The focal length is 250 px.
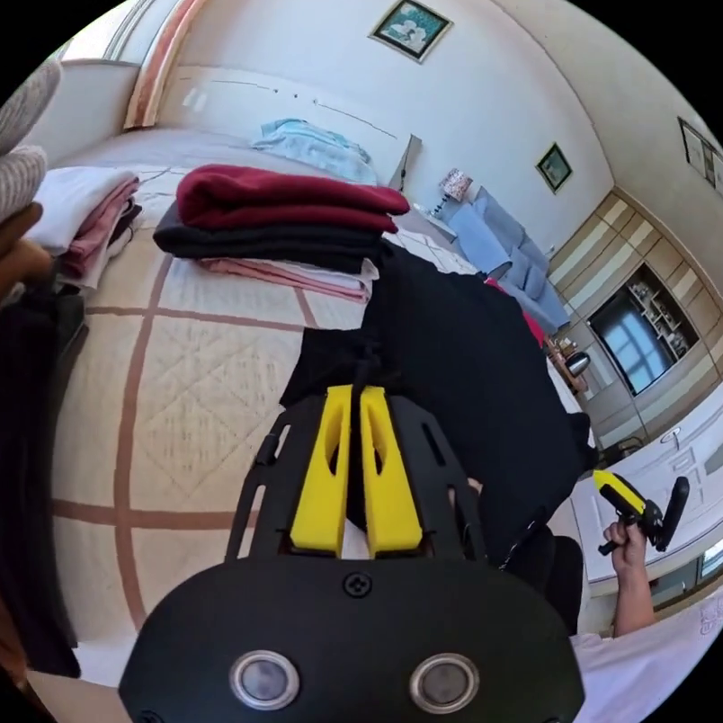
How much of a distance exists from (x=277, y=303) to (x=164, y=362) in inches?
6.28

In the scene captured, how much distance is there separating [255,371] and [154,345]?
10.4 cm

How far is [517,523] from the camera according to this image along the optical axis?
0.287 metres

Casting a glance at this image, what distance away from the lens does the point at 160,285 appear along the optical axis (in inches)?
9.25

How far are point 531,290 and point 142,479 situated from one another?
3734mm

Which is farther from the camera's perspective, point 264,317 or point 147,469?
point 264,317

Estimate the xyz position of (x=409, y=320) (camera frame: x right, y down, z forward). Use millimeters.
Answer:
(81, -69, 420)

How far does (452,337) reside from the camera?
1.549 ft

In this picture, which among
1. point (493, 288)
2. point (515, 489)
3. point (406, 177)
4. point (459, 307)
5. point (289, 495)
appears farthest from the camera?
point (406, 177)

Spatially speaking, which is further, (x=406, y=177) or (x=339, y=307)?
(x=406, y=177)

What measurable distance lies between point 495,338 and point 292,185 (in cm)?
55.5

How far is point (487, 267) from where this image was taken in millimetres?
1881

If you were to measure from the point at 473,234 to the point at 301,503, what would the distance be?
2.486 m

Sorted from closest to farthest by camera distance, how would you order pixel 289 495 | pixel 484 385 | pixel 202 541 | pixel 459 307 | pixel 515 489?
pixel 289 495
pixel 202 541
pixel 515 489
pixel 484 385
pixel 459 307

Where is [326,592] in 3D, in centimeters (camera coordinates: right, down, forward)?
(-0.7, 4.9, 3.9)

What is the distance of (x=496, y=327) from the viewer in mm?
641

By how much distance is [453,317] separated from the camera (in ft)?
1.774

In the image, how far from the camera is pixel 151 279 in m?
0.234

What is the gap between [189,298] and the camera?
9.60 inches

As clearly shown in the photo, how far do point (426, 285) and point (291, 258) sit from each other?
371 mm

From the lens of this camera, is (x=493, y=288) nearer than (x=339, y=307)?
No

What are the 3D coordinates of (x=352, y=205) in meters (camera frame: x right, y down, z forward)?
(-0.009, -0.197, 0.288)

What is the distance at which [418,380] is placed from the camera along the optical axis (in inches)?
12.66
